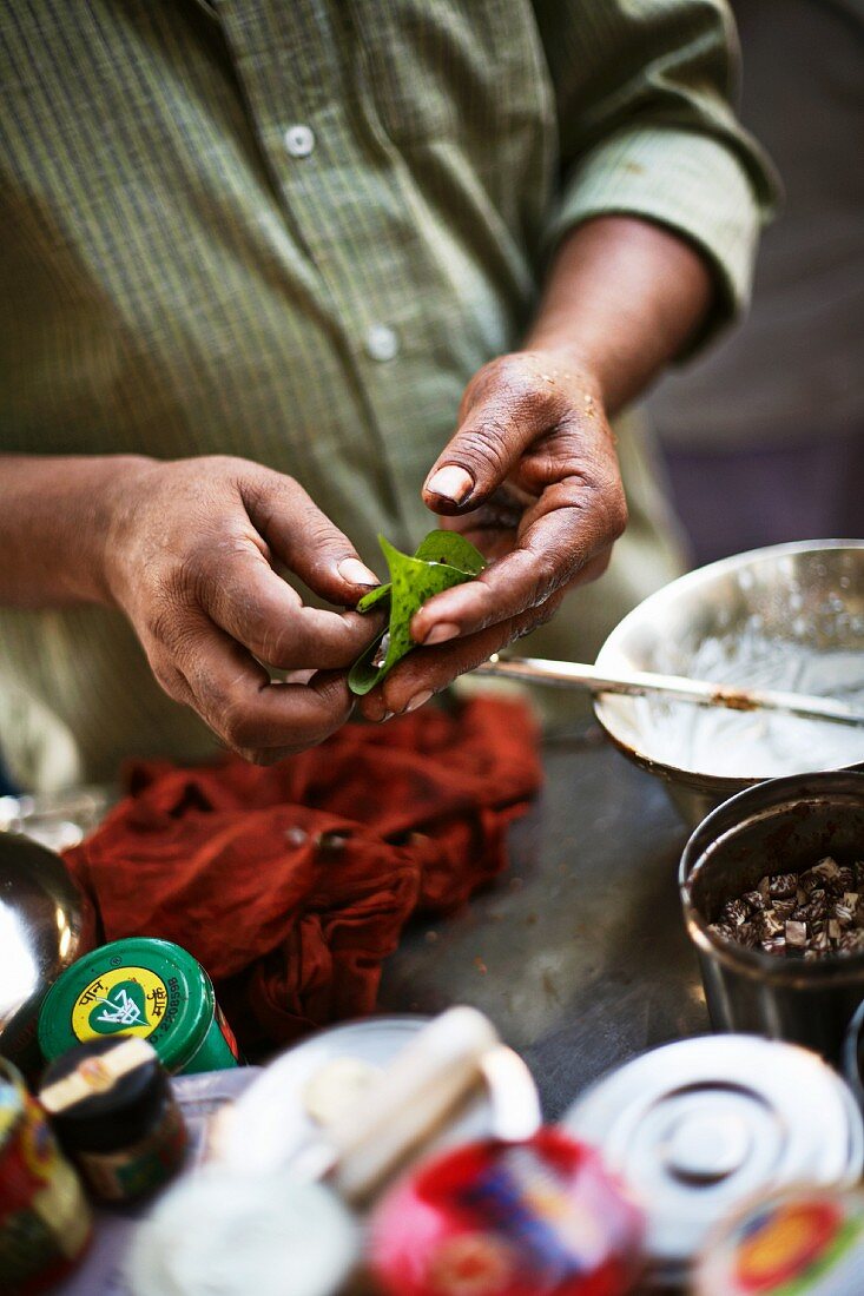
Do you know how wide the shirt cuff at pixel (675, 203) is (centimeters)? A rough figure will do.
It's about 13 centimeters across.
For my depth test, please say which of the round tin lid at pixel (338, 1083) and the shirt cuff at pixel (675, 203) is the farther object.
Farther: the shirt cuff
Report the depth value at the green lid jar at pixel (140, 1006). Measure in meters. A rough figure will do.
0.66 meters or so.
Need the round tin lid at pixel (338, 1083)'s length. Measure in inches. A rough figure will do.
Around 4 inches long.
